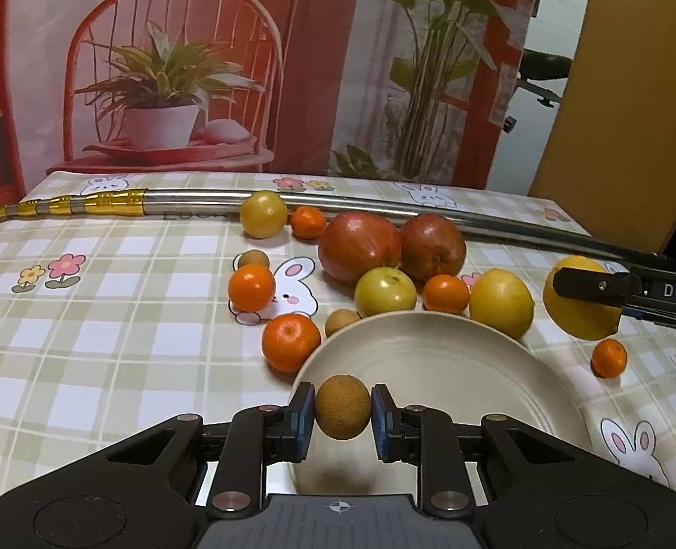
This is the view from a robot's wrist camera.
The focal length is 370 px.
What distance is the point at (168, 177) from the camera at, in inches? It's 18.7 inches away.
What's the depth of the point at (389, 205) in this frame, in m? Roughly 0.413 metres.
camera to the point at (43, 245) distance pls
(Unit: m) About 0.308 metres.
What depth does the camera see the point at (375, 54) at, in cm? 61.4 centimetres.
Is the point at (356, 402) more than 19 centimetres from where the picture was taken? No.
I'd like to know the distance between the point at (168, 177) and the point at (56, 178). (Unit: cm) Around 20.8 centimetres.
